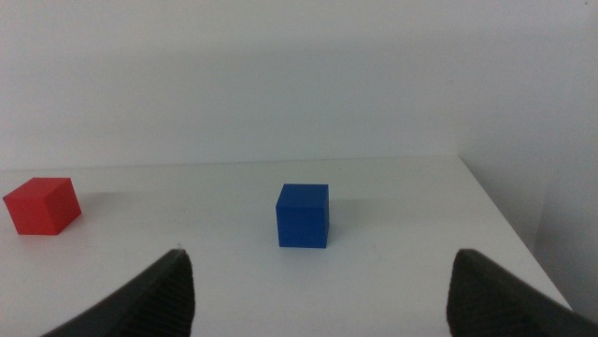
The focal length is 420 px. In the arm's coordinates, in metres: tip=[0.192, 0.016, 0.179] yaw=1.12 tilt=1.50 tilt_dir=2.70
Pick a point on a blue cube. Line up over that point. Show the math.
Blue cube: pixel (303, 214)
Going straight down, the gripper lands: below the picture
Error right in the picture ≈ -0.008 m
Error up in the picture ≈ 0.273 m
Picture right, in the arm's axes = (cos(yaw), sin(yaw)) = (cos(1.12), sin(1.12)) = (0.436, 0.900)
Picture up, in the arm's axes = (-sin(yaw), cos(yaw)) = (-0.900, 0.436)
Move = error right × picture right + error up × picture up = -0.008 × (0.436, 0.900) + 0.273 × (-0.900, 0.436) = (-0.249, 0.112) m
Target = tip + move = (0.192, 0.016) + (-0.249, 0.112) = (-0.057, 0.128) m
Distance to move = √((-0.249)² + 0.112²) = 0.273 m
Lined up before the move (within 0.02 m)? 0.273 ≥ 0.02, so no
